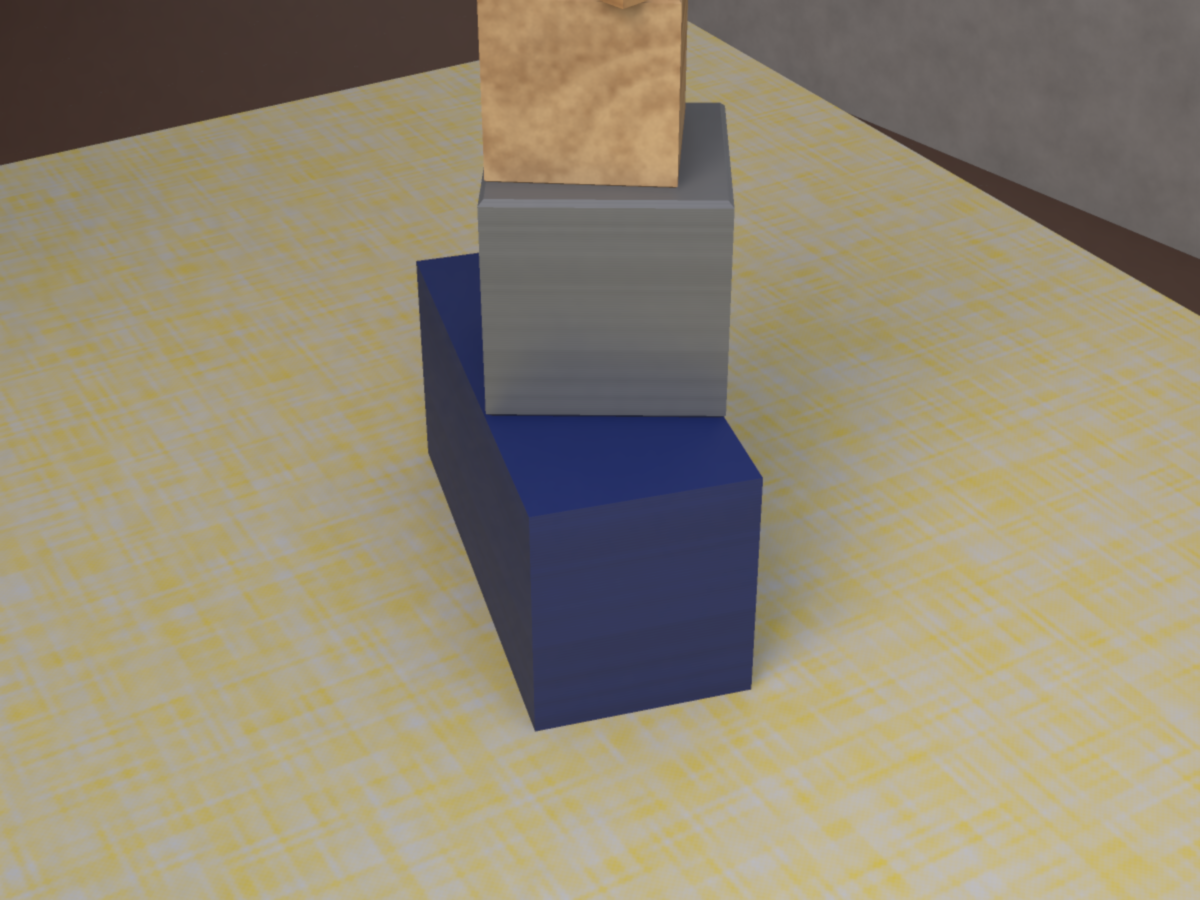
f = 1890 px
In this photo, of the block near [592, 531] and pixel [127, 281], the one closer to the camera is the block near [592, 531].
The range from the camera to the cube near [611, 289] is 0.362 m.
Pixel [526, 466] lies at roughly 0.365 m from the camera.
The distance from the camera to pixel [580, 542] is 0.358 m.
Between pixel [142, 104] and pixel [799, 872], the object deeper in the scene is pixel [142, 104].
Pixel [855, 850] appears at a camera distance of 0.353 m.
